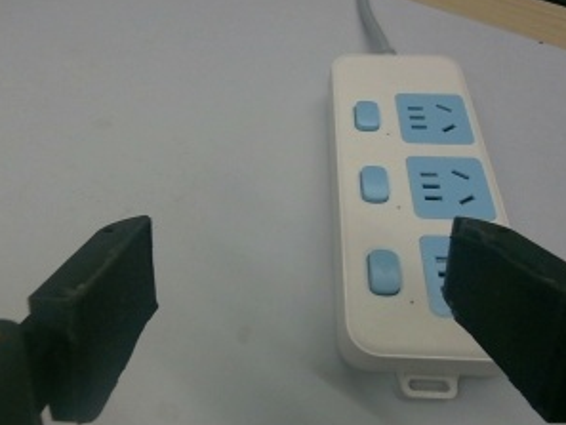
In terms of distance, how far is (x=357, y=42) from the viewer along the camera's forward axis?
292 millimetres

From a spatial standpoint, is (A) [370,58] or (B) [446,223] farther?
(A) [370,58]

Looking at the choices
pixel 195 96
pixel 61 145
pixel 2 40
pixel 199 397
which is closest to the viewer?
pixel 199 397

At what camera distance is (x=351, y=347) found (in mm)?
153

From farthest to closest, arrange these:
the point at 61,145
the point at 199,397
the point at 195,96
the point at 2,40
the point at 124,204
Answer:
the point at 2,40
the point at 195,96
the point at 61,145
the point at 124,204
the point at 199,397

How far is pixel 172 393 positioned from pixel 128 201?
3.99 inches

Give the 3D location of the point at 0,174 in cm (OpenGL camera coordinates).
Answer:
(-15.8, 2.1, -22.3)

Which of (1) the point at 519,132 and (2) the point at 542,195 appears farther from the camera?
(1) the point at 519,132

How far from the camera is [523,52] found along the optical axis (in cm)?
29.0

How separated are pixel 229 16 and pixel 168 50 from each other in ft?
0.188

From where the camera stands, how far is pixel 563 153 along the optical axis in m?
0.240

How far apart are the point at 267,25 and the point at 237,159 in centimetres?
12.8

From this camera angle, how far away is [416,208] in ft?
0.592

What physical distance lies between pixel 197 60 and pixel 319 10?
0.103m

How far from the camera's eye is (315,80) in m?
0.269

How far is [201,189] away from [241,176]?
2.3cm

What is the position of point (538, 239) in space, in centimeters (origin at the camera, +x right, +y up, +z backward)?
(12.5, -1.3, -20.8)

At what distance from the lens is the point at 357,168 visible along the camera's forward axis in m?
0.193

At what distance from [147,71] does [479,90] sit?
215mm

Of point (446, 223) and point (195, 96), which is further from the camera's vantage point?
point (195, 96)

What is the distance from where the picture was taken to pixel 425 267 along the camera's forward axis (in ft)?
0.542

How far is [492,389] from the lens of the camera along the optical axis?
0.169 meters

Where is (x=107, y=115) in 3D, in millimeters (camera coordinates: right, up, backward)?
(-108, 60, -250)
